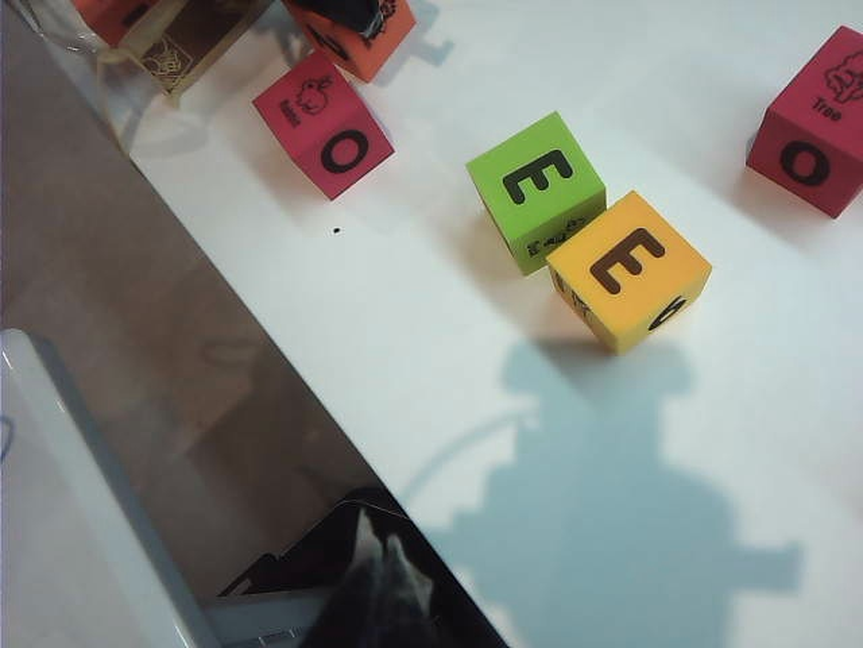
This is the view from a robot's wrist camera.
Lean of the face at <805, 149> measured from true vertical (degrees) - 0 deg
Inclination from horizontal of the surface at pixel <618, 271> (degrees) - 1 deg
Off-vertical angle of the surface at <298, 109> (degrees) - 89 deg
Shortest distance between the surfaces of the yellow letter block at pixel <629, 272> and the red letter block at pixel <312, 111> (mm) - 135 mm
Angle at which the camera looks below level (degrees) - 68 deg
